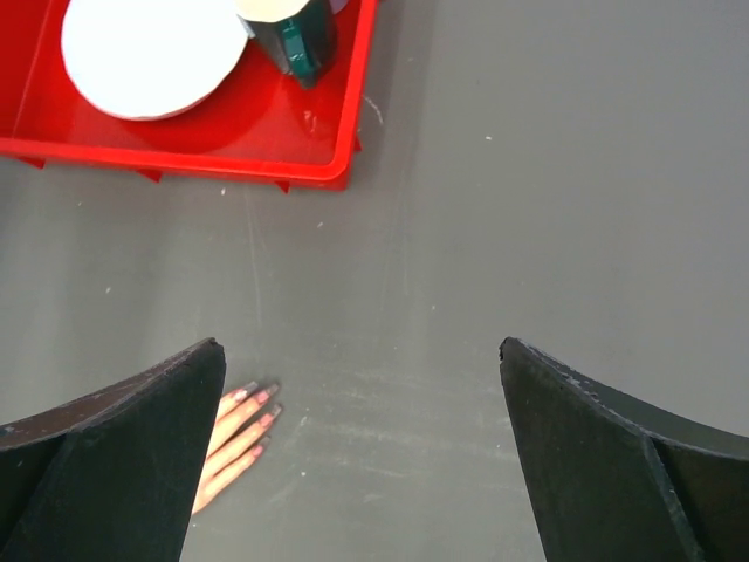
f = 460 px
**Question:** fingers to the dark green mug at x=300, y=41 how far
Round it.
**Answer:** approximately 33 cm

